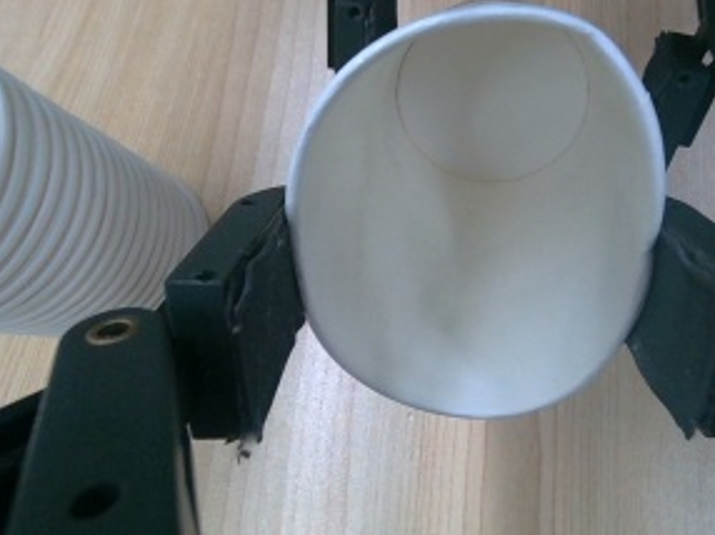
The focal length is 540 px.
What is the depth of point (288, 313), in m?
0.096
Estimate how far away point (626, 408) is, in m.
0.184
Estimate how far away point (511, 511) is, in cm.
18.2
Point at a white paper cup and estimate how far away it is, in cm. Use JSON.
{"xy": [476, 193], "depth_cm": 15.0}
